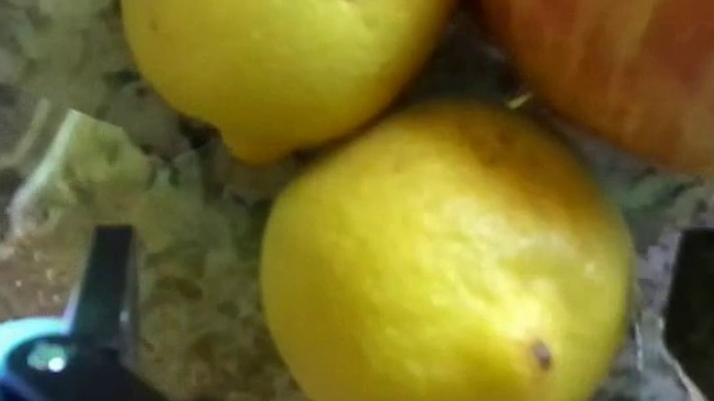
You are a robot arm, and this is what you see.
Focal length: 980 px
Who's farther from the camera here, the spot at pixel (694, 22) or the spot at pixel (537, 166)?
the spot at pixel (537, 166)

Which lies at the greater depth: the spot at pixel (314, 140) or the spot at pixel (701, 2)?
the spot at pixel (314, 140)

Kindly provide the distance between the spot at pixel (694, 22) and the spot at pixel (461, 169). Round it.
4 centimetres

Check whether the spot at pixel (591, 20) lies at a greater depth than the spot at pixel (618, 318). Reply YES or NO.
NO

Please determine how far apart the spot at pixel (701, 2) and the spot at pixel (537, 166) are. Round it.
4 centimetres

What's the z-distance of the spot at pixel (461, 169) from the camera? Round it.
16 centimetres

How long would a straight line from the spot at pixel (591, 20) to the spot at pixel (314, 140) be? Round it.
5 centimetres

